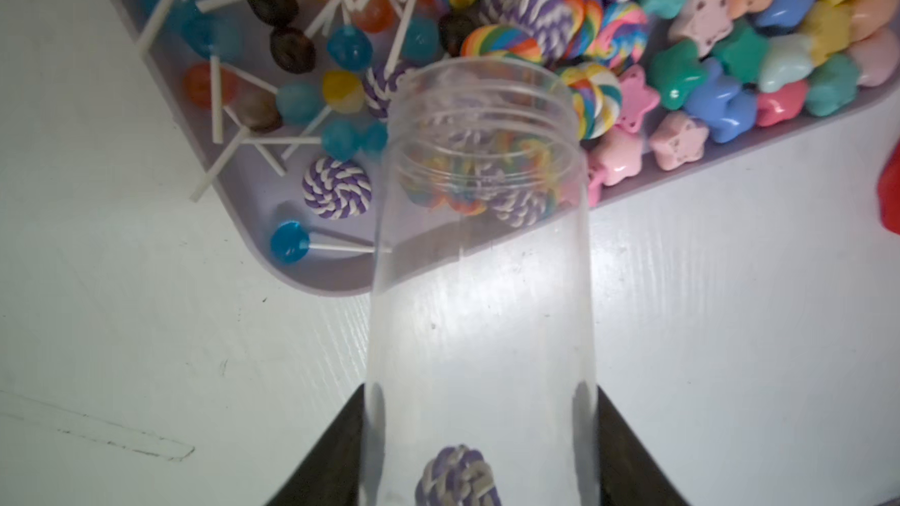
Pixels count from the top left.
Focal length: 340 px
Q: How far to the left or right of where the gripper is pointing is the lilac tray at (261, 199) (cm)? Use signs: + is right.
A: -8.9
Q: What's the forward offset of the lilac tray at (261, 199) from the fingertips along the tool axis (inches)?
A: 2.5
